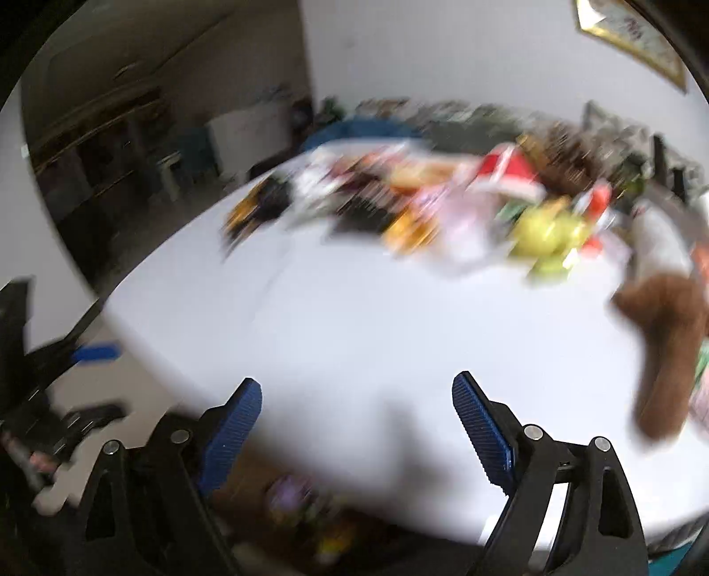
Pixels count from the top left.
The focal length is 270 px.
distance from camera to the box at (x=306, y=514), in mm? 537
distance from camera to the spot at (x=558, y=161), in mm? 326
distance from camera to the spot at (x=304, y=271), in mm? 268
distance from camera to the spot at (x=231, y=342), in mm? 212
